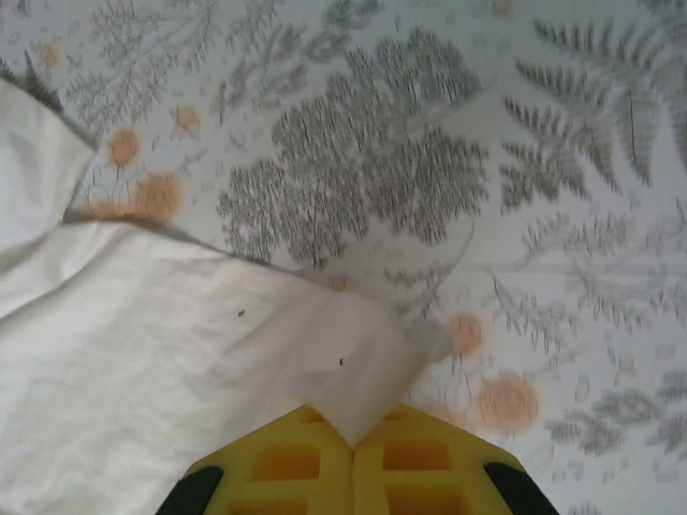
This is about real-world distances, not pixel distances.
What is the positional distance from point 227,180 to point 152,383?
0.417ft

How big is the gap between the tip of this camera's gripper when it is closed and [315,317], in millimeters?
126

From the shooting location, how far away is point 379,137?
214mm

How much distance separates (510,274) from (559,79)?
0.309ft

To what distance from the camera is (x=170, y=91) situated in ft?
0.789

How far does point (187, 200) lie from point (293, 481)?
0.679 ft

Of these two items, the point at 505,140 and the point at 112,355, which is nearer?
the point at 505,140

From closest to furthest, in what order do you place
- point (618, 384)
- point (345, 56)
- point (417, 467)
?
point (417, 467) → point (618, 384) → point (345, 56)

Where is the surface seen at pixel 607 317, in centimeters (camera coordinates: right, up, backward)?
(12.0, -2.8, -19.2)

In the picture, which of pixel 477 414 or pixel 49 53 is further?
pixel 49 53

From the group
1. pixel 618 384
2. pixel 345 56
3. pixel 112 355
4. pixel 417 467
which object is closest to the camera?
pixel 417 467

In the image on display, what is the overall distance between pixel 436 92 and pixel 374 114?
0.107 ft

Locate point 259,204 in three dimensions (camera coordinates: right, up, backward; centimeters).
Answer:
(-4.8, 2.9, -22.9)

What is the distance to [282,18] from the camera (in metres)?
0.225

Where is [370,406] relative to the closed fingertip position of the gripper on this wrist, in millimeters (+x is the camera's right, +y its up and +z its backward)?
(3, 8, 15)

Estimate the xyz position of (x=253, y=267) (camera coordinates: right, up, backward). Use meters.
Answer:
(-0.051, -0.006, -0.230)

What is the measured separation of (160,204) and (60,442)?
0.541 feet

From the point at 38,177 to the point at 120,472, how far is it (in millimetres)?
190

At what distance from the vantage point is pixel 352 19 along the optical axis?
8.52 inches

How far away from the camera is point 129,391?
0.249 m

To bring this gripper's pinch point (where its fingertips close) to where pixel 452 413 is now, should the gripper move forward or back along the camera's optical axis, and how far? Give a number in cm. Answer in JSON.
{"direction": "forward", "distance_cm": 11.5}

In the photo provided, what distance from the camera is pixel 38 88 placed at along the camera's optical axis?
0.261m

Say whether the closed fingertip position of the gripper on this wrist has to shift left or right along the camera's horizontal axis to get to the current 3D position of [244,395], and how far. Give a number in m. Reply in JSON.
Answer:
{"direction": "left", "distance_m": 0.058}

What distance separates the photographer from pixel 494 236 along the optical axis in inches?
7.98

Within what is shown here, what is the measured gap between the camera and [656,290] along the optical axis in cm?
18.7

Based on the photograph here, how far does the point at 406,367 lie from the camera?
78 mm

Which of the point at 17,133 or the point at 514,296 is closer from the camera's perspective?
the point at 514,296
